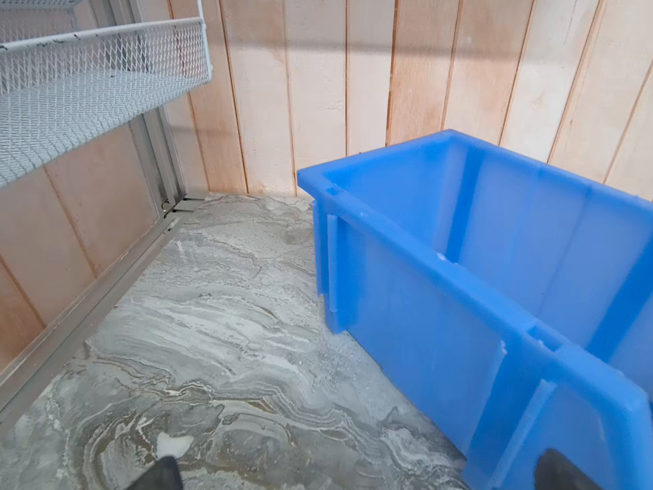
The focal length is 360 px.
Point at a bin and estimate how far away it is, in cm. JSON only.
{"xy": [554, 308], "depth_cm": 27.0}
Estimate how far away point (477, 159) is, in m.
0.284
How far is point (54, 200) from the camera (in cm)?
33.4
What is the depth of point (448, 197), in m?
0.316
